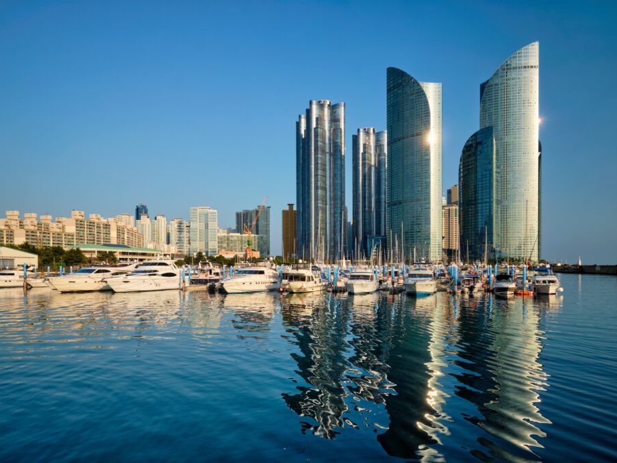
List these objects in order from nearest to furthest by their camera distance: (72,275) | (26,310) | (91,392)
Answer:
(91,392)
(26,310)
(72,275)

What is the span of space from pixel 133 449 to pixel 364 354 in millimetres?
11718

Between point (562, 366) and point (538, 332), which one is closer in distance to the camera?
point (562, 366)

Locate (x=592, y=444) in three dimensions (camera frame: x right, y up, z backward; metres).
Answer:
(6.97, -5.24, -9.52)

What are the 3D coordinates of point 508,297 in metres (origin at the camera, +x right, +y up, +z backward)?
(24.25, -8.01, -47.04)

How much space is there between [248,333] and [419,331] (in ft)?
35.8

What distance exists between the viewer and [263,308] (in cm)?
3602

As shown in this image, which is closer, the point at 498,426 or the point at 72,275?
the point at 498,426

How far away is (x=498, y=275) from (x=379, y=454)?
5393 cm

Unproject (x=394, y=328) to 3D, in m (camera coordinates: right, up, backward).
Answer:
(5.75, -6.54, -26.14)

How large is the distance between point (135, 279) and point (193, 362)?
36.7 metres

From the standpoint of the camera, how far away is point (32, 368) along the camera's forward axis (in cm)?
1564

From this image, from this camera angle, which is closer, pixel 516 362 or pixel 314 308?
pixel 516 362

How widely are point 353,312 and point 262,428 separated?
23955mm

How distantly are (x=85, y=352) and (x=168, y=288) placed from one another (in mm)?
35826

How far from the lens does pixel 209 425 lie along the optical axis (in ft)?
34.6

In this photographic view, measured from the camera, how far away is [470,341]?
72.4 feet

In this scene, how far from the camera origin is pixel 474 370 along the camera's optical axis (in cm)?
1609

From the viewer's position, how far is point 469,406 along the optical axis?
39.7 feet

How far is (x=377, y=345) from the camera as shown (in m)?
20.8

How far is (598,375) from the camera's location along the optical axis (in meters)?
15.2

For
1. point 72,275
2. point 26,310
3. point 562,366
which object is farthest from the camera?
point 72,275

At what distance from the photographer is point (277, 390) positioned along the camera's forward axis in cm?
1343
